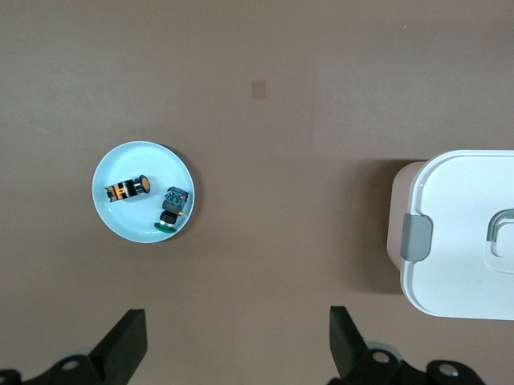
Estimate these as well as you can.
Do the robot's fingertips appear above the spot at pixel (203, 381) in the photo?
yes
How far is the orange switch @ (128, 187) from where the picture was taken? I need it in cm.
approximately 53.4 centimetres
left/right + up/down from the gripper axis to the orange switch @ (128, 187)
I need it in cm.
21.7 centimetres to the left, then 4.5 centimetres up
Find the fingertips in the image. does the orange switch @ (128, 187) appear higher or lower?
higher
